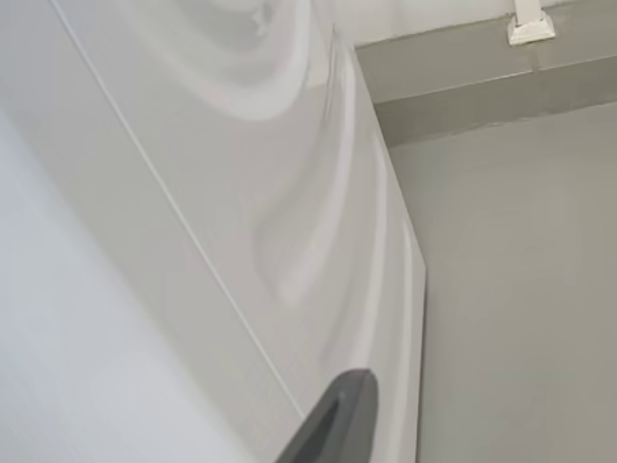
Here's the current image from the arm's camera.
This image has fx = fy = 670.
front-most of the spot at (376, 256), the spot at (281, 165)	The spot at (281, 165)
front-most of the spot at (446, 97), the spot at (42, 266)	The spot at (42, 266)
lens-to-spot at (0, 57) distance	0.223 m
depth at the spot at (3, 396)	0.295 m
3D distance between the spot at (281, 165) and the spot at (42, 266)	0.180 m
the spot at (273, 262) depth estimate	0.366 m
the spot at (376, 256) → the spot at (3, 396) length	0.336 m
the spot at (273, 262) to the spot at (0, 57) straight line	0.169 m
